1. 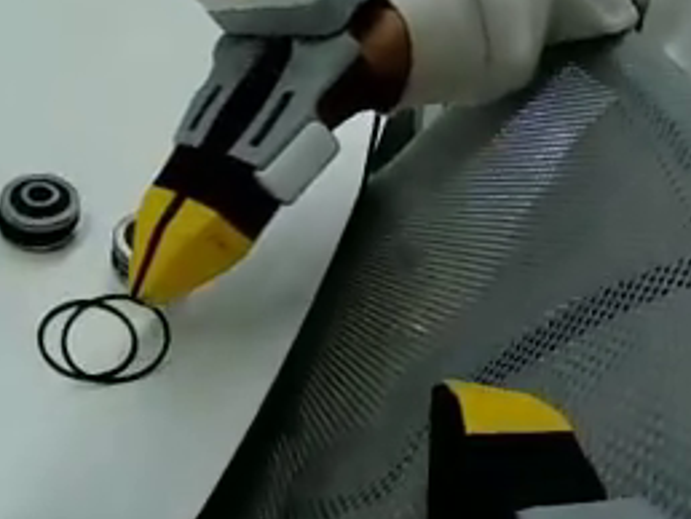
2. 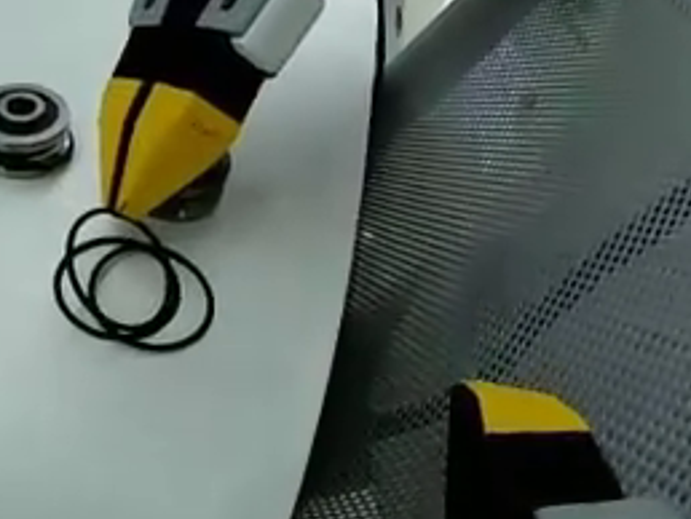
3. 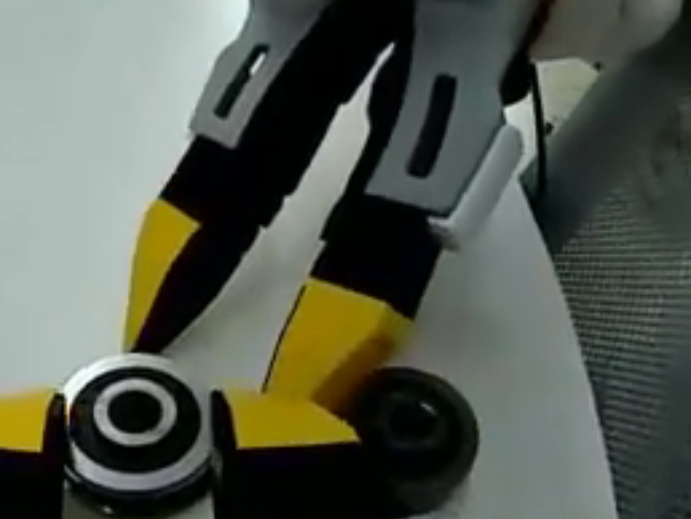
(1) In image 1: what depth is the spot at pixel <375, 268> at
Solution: The distance from the camera to the spot at pixel <375, 268> is 327 millimetres.
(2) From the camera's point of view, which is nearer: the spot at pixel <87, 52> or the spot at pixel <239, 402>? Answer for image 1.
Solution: In the depth comparison of the spot at pixel <87, 52> and the spot at pixel <239, 402>, the closer one is the spot at pixel <239, 402>.
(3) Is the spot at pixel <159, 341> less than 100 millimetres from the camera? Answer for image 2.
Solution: no
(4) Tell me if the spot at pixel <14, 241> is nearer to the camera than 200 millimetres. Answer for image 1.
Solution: no
